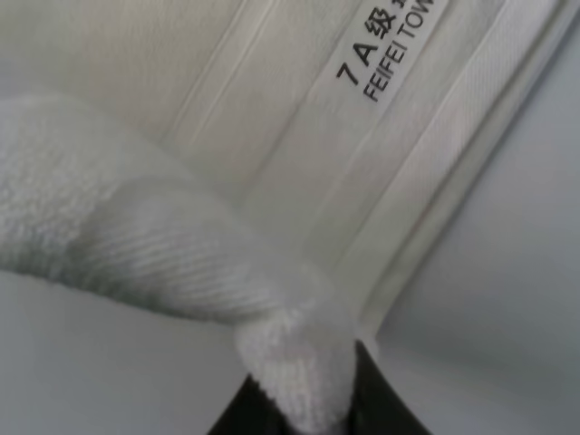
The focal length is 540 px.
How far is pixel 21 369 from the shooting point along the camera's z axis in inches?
9.92

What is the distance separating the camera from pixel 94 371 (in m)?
0.249

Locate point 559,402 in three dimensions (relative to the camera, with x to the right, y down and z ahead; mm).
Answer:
(117, 79, 238)

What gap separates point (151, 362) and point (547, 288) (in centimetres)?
17.4

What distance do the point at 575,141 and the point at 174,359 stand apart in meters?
0.193

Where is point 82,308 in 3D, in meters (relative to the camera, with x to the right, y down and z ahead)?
(-0.092, 0.039, 0.246)

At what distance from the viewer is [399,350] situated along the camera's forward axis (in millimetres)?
235

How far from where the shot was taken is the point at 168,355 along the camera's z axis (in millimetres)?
245

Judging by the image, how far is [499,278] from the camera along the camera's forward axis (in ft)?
0.754

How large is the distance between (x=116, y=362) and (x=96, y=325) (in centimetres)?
1.9

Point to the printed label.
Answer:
(385, 50)

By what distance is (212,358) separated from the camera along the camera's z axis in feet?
0.800

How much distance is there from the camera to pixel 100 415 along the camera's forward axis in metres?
0.251

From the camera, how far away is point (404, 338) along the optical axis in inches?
9.23

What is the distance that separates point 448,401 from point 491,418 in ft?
0.065
